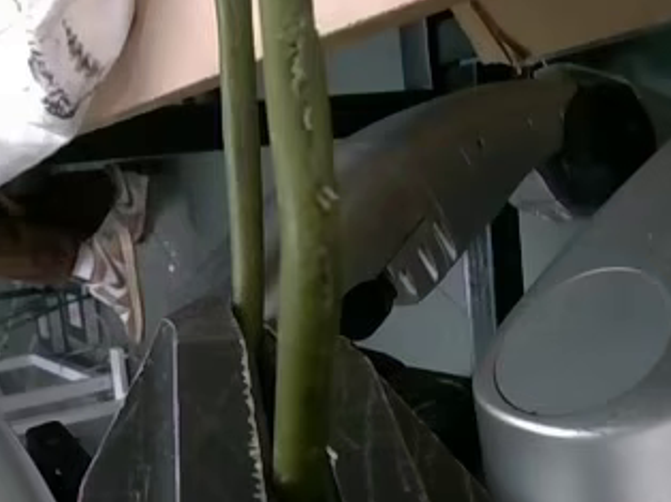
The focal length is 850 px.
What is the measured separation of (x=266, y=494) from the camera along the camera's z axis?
62 millimetres

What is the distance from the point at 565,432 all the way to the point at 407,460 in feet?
0.609

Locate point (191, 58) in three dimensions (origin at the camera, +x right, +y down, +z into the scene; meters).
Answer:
(-0.034, -0.045, 0.196)

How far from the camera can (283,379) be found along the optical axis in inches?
2.57

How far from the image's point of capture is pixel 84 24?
20.2 centimetres

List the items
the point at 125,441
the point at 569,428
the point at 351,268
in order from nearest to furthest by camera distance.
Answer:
1. the point at 125,441
2. the point at 569,428
3. the point at 351,268

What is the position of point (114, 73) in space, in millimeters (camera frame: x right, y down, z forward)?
(-61, -49, 228)

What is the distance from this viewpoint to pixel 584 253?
0.289 metres

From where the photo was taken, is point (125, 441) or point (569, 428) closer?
point (125, 441)

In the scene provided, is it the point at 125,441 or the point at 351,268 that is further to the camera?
the point at 351,268

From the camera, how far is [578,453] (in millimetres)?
240

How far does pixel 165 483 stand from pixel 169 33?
15.7cm

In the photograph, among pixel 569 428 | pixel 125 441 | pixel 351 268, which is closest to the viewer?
pixel 125 441

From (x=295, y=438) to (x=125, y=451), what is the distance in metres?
0.014

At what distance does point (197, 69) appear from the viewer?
0.637ft

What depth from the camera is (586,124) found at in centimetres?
60.3

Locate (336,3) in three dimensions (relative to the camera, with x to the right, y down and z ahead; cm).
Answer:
(0.0, -4.4, 15.4)

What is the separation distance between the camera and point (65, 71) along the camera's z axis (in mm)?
216

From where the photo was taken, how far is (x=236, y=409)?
68mm

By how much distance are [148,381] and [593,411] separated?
0.630 feet

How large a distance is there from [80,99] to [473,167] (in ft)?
1.071

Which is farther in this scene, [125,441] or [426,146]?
[426,146]

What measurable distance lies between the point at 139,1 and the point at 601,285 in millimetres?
160
